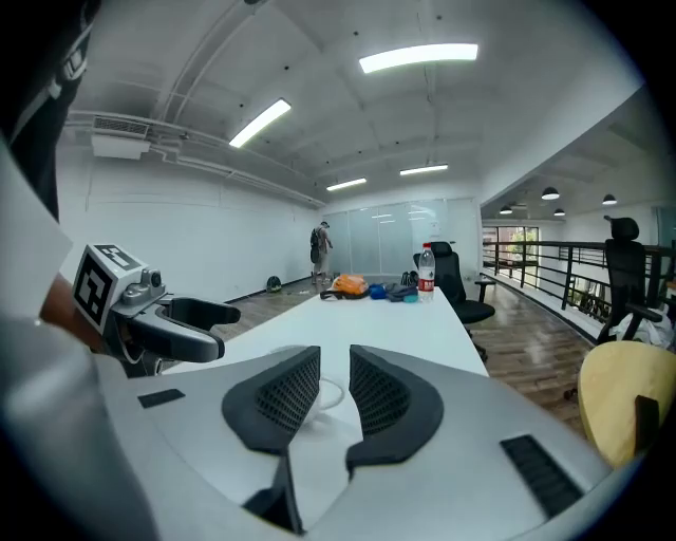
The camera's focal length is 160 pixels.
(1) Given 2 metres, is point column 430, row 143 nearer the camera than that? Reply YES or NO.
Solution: NO.
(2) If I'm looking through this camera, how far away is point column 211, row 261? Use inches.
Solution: Roughly 113.7 inches from the viewpoint.
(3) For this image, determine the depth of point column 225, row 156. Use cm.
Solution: The camera is 259.2 centimetres from point column 225, row 156.
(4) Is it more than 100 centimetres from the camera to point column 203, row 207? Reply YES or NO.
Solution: YES.
